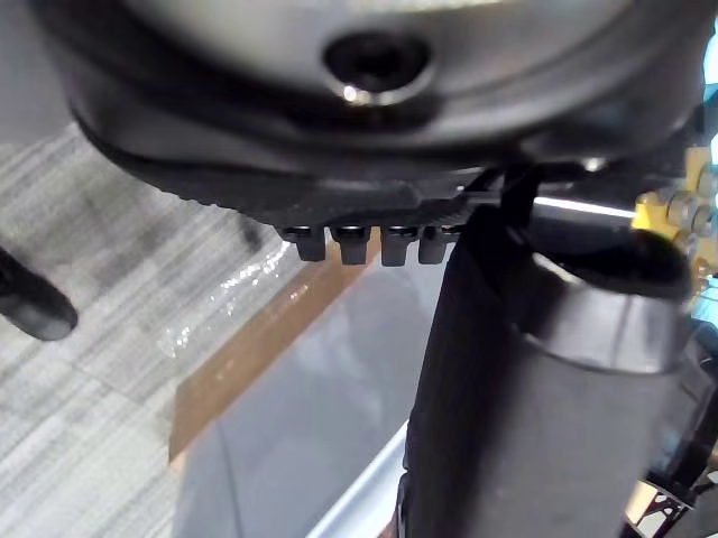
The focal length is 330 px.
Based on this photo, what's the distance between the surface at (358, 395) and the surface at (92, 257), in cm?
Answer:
49.2cm
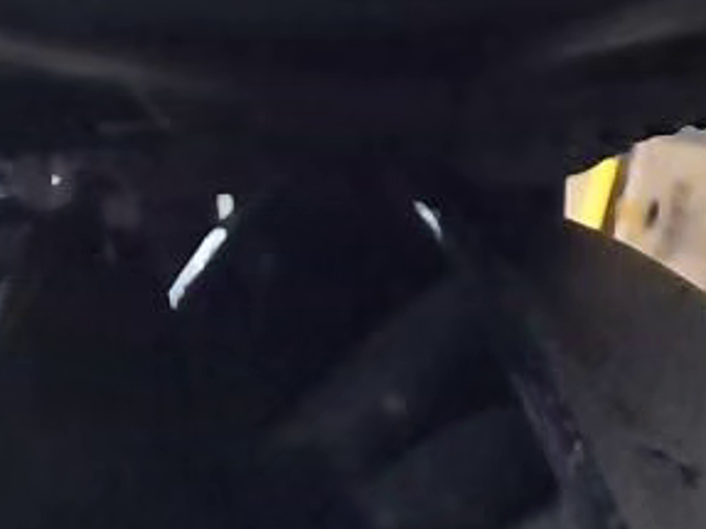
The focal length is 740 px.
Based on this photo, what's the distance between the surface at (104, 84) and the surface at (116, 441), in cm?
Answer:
3.0cm
